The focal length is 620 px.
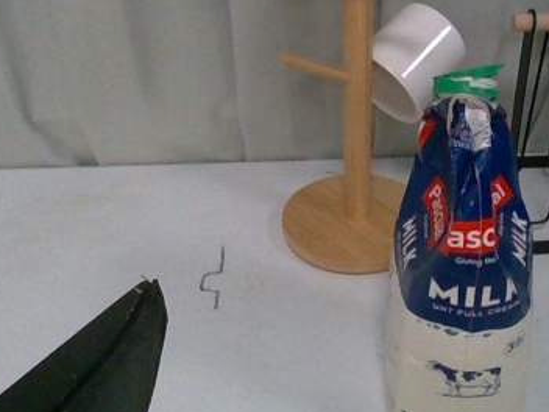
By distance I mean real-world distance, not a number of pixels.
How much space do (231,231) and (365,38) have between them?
0.668ft

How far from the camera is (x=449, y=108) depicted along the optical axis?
0.858 feet

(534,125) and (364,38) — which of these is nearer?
(364,38)

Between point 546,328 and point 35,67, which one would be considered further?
point 35,67

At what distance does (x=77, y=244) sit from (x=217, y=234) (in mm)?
115

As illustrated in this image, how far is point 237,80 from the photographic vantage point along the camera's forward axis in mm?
545

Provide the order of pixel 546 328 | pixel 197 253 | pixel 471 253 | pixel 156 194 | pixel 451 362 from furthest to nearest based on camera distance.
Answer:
pixel 156 194 > pixel 197 253 > pixel 546 328 > pixel 451 362 > pixel 471 253

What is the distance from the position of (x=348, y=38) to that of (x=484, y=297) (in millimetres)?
225

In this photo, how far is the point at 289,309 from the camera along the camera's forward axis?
45.6cm

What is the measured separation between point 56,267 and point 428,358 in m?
0.325

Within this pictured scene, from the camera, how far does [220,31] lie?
0.523 meters

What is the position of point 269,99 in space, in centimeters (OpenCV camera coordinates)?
(-0.4, -9.6, 56.0)

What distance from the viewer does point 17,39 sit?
0.545 m

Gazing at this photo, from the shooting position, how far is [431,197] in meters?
0.306

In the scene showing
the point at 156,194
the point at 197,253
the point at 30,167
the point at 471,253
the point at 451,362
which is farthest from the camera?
the point at 30,167

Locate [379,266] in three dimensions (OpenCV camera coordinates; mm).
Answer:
(80, 45, 470)

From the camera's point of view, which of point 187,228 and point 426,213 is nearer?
point 426,213

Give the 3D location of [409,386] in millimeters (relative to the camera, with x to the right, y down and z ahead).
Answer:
(70, 92, 322)

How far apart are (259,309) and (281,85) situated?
0.202 m

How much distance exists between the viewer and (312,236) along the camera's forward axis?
500 millimetres

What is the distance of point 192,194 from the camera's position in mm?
584

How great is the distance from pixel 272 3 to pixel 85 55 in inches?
6.51

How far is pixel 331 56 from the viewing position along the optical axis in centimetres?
52.6
